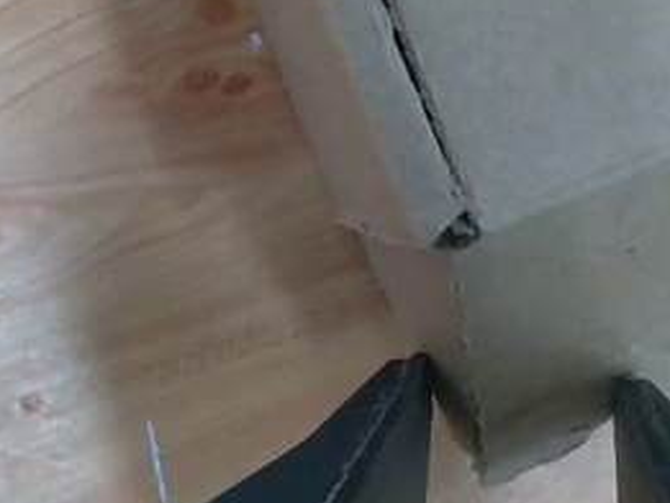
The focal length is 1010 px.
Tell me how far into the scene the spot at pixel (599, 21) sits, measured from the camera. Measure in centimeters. 10.5
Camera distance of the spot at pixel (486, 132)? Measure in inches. 4.1
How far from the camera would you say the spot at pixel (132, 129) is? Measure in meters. 0.154
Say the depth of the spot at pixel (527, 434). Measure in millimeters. 151
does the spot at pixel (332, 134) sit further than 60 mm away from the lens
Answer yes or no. Yes
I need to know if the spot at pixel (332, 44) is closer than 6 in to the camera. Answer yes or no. Yes
